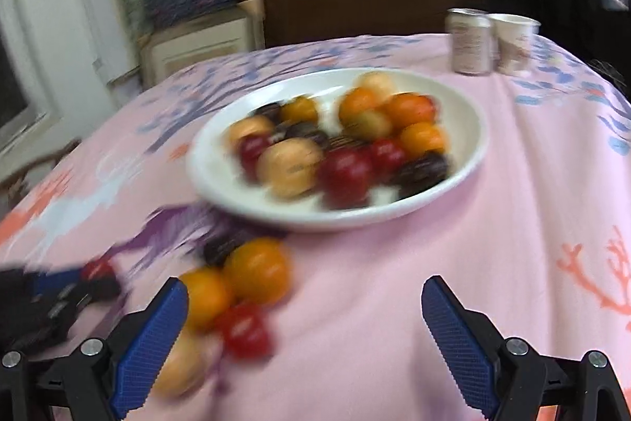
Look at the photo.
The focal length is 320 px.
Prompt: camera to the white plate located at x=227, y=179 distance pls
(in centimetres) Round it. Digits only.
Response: 27

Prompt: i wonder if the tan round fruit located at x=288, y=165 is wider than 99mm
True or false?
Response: False.

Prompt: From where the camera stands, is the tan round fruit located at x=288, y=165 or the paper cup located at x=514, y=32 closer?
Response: tan round fruit

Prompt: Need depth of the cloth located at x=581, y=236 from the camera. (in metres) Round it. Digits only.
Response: 0.15

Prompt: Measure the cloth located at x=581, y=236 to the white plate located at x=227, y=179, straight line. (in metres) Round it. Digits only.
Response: 0.27

